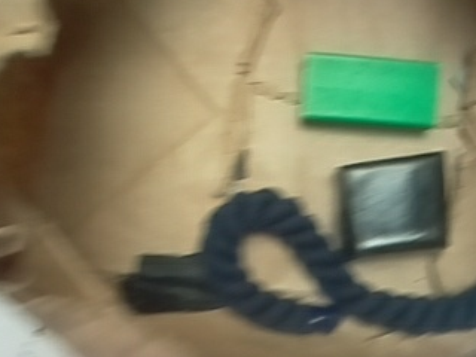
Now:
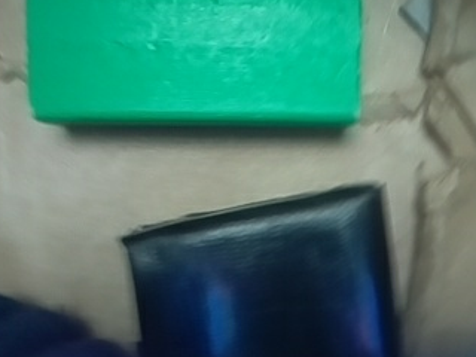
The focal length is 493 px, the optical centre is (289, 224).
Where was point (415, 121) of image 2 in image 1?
[456, 128]
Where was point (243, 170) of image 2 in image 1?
[379, 146]
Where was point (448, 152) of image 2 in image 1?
[471, 143]
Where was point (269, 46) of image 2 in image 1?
[400, 95]
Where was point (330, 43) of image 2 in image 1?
[424, 95]
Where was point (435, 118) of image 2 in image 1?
[464, 128]
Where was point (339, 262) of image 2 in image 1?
[425, 181]
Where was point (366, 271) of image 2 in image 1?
[435, 186]
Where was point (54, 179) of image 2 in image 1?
[295, 144]
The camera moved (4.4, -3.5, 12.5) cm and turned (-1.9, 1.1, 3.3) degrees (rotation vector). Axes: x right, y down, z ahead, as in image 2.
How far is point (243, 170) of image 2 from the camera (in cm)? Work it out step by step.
Match in image 1: (379, 146)
Lens distortion: small
With the camera's turn undone = (379, 146) rotated by (1.9, -1.1, -3.3) degrees = (365, 125)
Parallax in x = 365 - 243 = 122 px
Pixels from centre = 365 - 289 = 76 px
Depth = (focal length * move right - pixels from centre * move ahead) / parallax = (493 * 4.4 - 76 * 12.5) / 122 = (2169.2 - 950) / 122 = 1219.2 / 122 = 10.0 cm
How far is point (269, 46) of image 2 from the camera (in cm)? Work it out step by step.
Match in image 1: (400, 95)
Lens distortion: small
With the camera's turn undone = (400, 95) rotated by (1.9, -1.1, -3.3) degrees = (383, 72)
Parallax in x = 383 - 269 = 114 px
Pixels from centre = 383 - 289 = 94 px
Depth = (focal length * move right - pixels from centre * move ahead) / parallax = (493 * 4.4 - 94 * 12.5) / 114 = (2169.2 - 1175) / 114 = 994.2 / 114 = 8.7 cm
